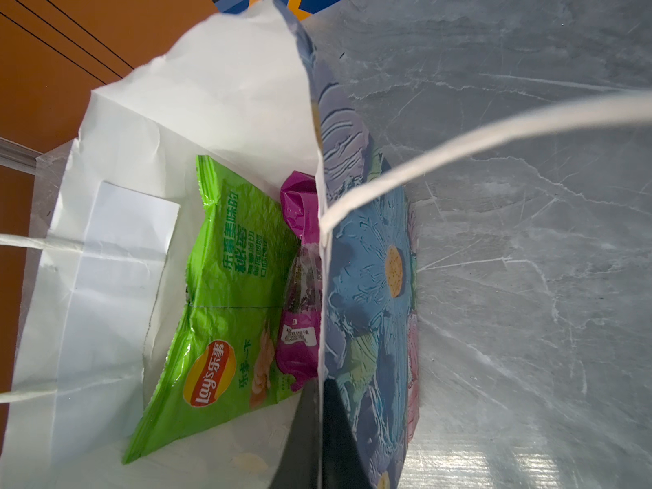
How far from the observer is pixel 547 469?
26.1 cm

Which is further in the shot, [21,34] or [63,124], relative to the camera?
[63,124]

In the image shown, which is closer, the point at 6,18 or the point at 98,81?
the point at 6,18

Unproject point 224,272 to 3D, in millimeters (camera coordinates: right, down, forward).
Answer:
(-66, 17, 178)

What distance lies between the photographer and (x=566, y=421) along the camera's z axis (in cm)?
26.2

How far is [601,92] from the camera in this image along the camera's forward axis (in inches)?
11.39

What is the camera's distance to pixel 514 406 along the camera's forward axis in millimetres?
275

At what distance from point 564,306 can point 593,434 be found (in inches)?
4.11

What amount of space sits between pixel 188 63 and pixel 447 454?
14.61 inches

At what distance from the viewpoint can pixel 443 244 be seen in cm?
31.7

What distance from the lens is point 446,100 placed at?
1.118 feet

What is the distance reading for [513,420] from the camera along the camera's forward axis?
274 millimetres

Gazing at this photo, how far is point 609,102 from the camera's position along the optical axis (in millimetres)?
286

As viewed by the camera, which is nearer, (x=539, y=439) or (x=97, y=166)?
(x=97, y=166)

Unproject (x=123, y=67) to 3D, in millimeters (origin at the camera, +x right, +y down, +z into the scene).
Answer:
(-370, -303, 485)

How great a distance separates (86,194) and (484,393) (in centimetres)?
37.0

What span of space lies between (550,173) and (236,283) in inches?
13.04
